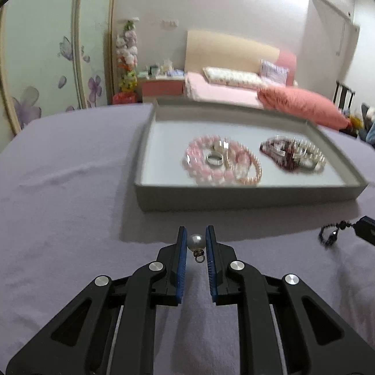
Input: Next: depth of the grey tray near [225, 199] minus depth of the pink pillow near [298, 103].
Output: -79.6 centimetres
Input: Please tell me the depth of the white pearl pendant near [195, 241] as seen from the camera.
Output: 11.0 centimetres
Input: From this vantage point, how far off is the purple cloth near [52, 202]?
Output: 15.5 centimetres
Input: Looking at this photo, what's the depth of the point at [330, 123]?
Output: 98.7 centimetres
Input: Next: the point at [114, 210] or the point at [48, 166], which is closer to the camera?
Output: the point at [114, 210]
